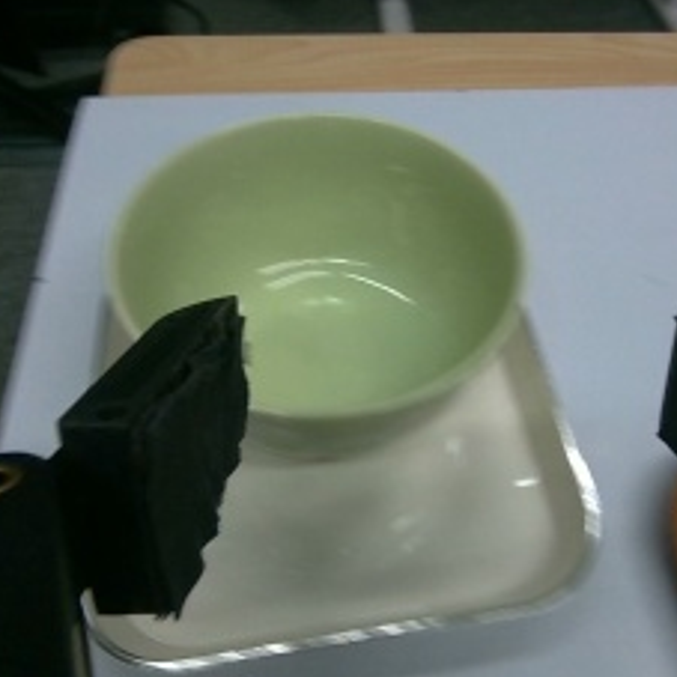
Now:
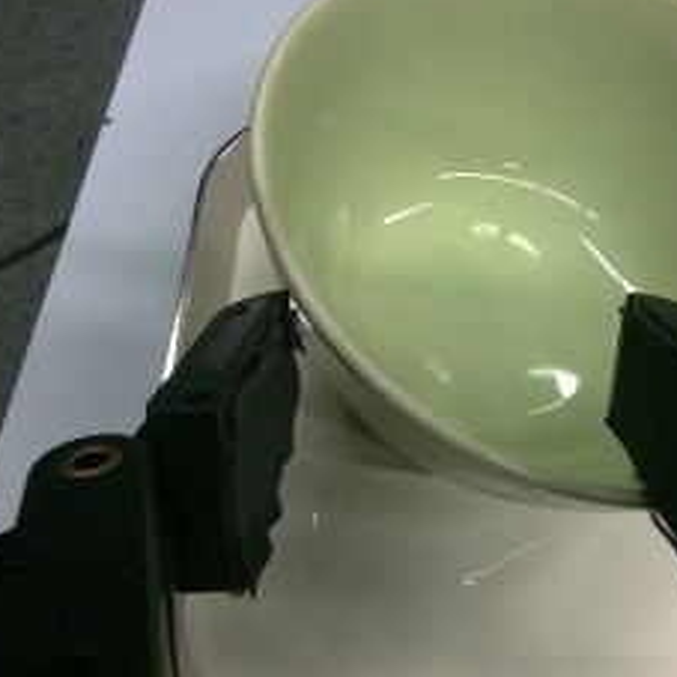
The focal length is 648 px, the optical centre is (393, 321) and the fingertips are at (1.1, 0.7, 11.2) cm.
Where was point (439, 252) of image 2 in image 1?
[280, 322]
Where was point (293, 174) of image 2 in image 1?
[146, 288]
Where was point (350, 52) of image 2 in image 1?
[171, 210]
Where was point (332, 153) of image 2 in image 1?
[177, 274]
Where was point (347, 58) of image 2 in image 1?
[170, 214]
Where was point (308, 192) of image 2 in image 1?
[163, 298]
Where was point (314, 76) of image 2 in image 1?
[149, 229]
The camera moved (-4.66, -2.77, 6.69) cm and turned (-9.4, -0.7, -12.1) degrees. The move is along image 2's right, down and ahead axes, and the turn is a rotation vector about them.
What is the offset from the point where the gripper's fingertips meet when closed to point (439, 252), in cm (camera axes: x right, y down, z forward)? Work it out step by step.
Same point in image 1: (280, 322)
Lens distortion: small
With the camera's turn undone = (280, 322) rotated by (9.4, 0.7, 12.1) degrees = (300, 192)
Parallax in x = 300 - 439 = -139 px
Pixels from centre = 300 - 393 = -93 px
Depth = (focal length · move right - pixels from centre · move ahead) / parallax = (648 · (-4.66) - (-93) · 6.69) / (-139) = (-3019.68 - (-622.17)) / (-139) = -2397.51 / (-139) = 17.2 cm
Right of the camera = (x - centre x) · depth / focal length = (439 - 393) · 17.2 / 648 = 1.2 cm
Down from the camera = (y - centre y) · depth / focal length = (252 - 321) · 17.2 / 648 = -1.8 cm
Offset = (right, down, depth) - fingertips = (1.2, -1.8, 17.2) - (1.1, 0.7, 11.2) = (0.1, -2.5, 6.0) cm
Between the fingers? no
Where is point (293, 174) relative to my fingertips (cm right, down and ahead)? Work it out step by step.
Same point in image 1: (146, 288)
Lens distortion: small
With the camera's turn undone = (146, 288) rotated by (9.4, 0.7, 12.1) degrees = (172, 129)
Parallax in x = 172 - 293 = -121 px
Pixels from centre = 172 - 393 = -221 px
Depth = (focal length · move right - pixels from centre · move ahead) / parallax = (648 · (-4.66) - (-221) · 6.69) / (-121) = (-3019.68 - (-1478.49)) / (-121) = -1541.19 / (-121) = 12.7 cm
Right of the camera = (x - centre x) · depth / focal length = (293 - 393) · 12.7 / 648 = -2.0 cm
Down from the camera = (y - centre y) · depth / focal length = (174 - 321) · 12.7 / 648 = -2.9 cm
Offset = (right, down, depth) - fingertips = (-2.0, -2.9, 12.7) - (1.1, 0.7, 11.2) = (-3.1, -3.6, 1.5) cm
Between the fingers? no
